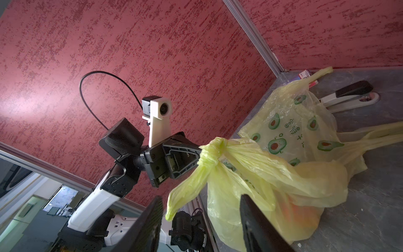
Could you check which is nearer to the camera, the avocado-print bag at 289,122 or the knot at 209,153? the knot
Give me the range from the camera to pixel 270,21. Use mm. ~570 mm
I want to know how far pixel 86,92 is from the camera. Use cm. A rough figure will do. ~57 cm
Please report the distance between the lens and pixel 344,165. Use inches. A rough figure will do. ~12 in
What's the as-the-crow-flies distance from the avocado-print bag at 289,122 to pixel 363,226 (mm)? ~308 mm
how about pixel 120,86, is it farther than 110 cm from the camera no
